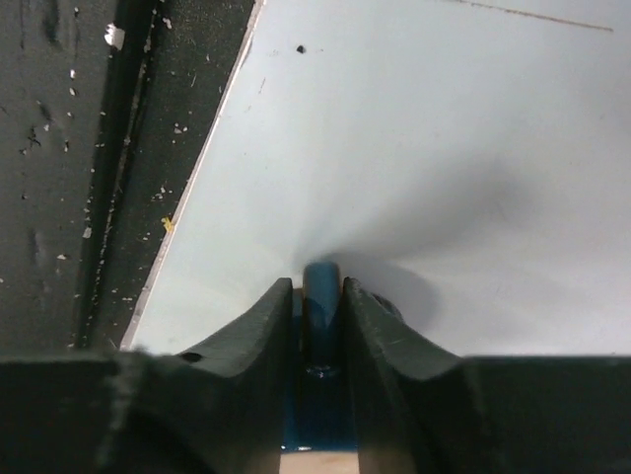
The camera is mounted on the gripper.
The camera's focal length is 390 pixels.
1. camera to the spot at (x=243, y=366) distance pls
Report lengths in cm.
The spot at (x=243, y=366) sits about 7 centimetres away.
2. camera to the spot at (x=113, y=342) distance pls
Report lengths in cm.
The spot at (x=113, y=342) sits about 21 centimetres away.
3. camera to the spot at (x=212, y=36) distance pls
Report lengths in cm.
The spot at (x=212, y=36) sits about 9 centimetres away.
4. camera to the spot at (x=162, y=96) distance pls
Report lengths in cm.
The spot at (x=162, y=96) sits about 10 centimetres away.
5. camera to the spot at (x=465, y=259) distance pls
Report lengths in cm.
The spot at (x=465, y=259) sits about 15 centimetres away.
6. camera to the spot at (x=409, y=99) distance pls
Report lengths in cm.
The spot at (x=409, y=99) sits about 10 centimetres away.
